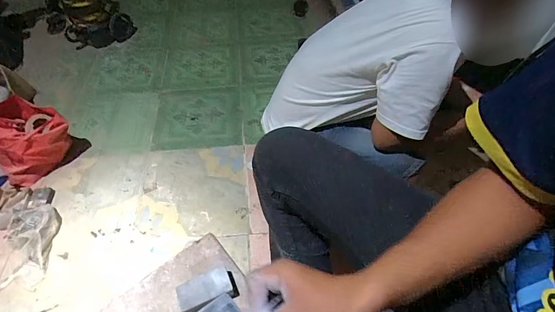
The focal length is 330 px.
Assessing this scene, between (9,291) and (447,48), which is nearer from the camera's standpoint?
(447,48)

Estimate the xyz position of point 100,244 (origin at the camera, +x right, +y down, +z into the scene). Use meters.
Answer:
(-0.594, 0.296, 1.060)

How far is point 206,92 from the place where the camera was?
1.534m

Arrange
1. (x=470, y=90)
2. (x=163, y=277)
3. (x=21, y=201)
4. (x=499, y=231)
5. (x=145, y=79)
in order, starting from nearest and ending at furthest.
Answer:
(x=499, y=231), (x=163, y=277), (x=470, y=90), (x=21, y=201), (x=145, y=79)

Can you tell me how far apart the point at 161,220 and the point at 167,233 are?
0.181ft

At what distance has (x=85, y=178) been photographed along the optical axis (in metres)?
1.227

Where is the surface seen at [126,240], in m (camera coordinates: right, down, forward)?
(-0.509, 0.285, 1.071)

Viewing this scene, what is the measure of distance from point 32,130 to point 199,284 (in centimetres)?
96.7

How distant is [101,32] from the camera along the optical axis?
173.1 centimetres

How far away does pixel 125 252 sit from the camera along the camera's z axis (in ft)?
3.433

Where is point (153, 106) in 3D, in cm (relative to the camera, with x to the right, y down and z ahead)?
(-58.3, -23.4, 147.7)

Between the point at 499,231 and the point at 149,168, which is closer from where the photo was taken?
the point at 499,231

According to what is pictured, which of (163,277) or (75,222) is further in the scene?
(75,222)

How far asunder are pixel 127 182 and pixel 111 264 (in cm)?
30.8

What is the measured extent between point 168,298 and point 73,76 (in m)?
1.458

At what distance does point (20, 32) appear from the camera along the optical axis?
65.62 inches

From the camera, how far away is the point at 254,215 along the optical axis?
113.9cm

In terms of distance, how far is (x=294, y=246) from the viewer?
597 millimetres

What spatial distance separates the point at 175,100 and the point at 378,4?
0.991m

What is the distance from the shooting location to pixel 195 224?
1114 mm

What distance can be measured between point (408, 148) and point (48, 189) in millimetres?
1207

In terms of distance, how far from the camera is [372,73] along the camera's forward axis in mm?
772

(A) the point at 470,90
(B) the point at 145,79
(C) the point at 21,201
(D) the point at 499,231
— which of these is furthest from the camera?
(B) the point at 145,79
